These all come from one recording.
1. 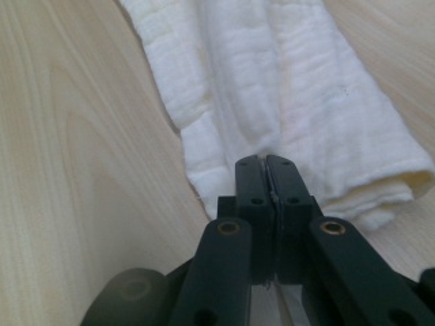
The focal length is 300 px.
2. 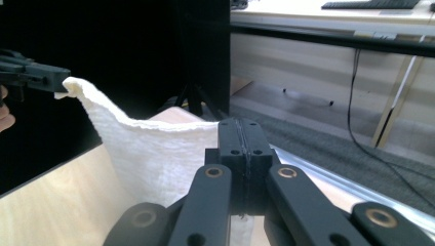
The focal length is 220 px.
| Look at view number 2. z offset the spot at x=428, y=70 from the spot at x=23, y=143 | 34.1 cm |
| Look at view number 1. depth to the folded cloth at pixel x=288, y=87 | 10.9 cm |
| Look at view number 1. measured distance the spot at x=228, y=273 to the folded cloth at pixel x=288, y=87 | 7.6 cm |
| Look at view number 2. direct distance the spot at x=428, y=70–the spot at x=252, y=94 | 126.3 cm |
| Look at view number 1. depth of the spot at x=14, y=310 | 11.6 cm |
